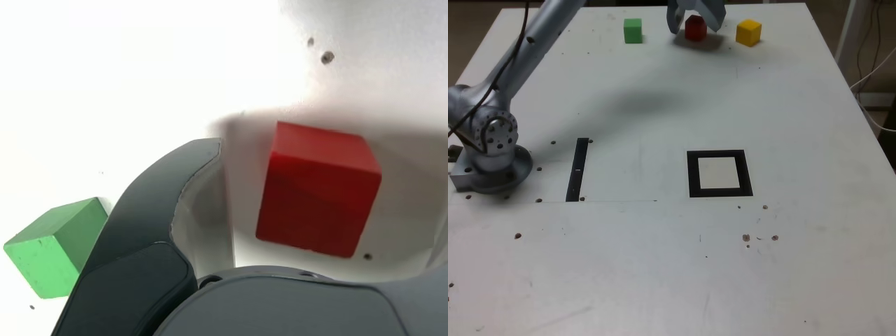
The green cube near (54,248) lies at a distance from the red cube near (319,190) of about 137 millimetres.
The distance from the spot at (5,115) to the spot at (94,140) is 57 millimetres.
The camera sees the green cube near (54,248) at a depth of 164 millimetres.
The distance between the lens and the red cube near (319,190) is 115 millimetres.
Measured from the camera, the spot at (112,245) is 75 millimetres away.
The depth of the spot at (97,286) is 66 millimetres.
